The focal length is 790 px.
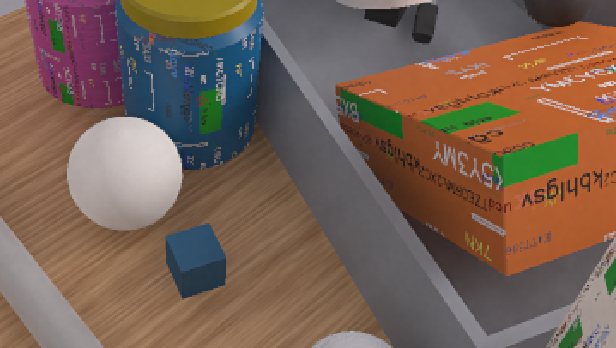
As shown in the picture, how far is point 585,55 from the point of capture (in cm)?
48.3

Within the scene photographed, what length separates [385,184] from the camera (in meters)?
0.47

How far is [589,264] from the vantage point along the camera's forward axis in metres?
0.49

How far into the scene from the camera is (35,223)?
468 millimetres

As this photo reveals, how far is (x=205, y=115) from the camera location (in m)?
0.47

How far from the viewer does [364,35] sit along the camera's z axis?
0.62 meters

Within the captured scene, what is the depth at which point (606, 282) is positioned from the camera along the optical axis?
0.32 meters

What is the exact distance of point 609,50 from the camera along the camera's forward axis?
487 mm
